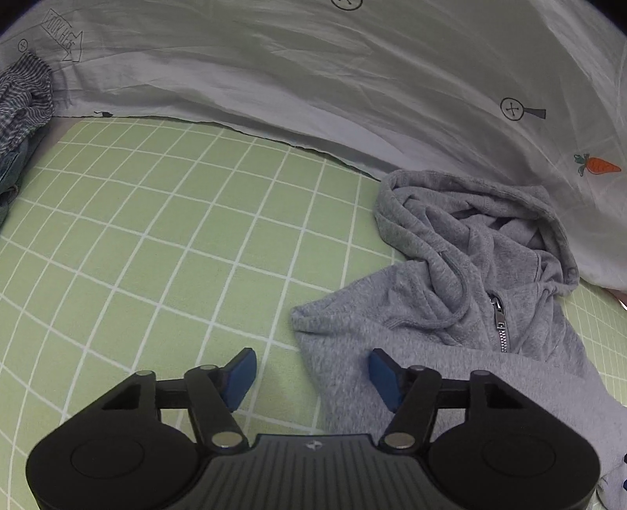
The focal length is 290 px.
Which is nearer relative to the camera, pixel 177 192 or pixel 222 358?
pixel 222 358

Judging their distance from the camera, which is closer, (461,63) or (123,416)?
(123,416)

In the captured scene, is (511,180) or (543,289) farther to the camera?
(511,180)

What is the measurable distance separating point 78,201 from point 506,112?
0.425 metres

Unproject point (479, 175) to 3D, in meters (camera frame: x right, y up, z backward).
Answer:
(0.194, 0.127, -0.283)

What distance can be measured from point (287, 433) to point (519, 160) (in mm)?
350

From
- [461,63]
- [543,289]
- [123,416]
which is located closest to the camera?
[123,416]

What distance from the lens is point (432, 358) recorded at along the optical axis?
0.172 metres

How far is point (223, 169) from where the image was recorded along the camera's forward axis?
0.808ft

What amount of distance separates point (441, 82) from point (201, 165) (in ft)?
0.804

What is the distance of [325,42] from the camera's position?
0.676 ft

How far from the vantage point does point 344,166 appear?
0.285 meters

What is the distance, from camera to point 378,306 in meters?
0.198

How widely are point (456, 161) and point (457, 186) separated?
1.65 inches

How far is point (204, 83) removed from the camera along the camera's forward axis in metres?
0.250

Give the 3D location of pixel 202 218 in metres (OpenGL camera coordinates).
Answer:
(-0.087, 0.053, -0.215)

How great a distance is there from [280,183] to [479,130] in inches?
8.59

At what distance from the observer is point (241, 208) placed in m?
0.227

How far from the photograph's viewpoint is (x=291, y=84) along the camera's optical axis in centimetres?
25.0

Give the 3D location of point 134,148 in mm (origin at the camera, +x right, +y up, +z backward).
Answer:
(-187, 142, -239)

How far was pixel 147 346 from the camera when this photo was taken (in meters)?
0.160

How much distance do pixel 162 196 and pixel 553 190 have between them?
16.85 inches

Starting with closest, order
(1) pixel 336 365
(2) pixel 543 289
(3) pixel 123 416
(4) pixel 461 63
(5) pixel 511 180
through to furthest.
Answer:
(3) pixel 123 416, (1) pixel 336 365, (4) pixel 461 63, (2) pixel 543 289, (5) pixel 511 180
